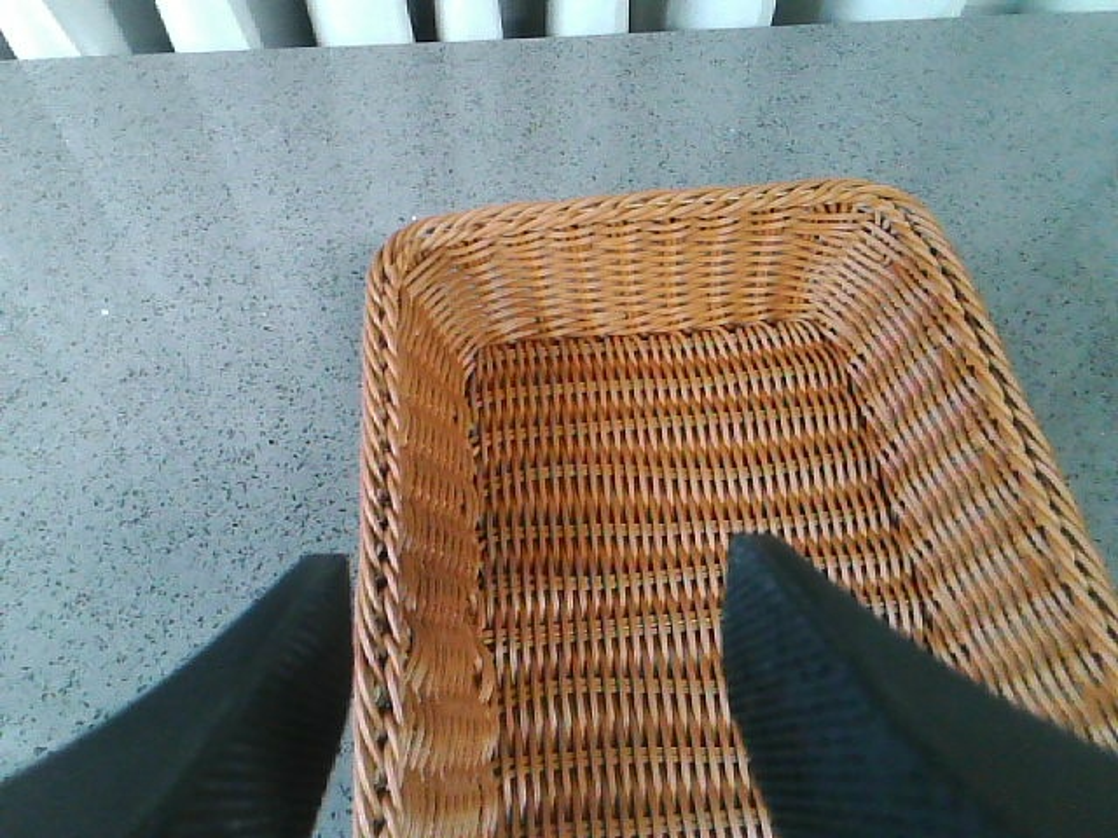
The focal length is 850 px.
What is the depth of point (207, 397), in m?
0.401
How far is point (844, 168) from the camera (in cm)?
48.8
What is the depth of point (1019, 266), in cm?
44.7
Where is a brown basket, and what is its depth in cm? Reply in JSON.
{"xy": [647, 210], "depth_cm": 37.5}
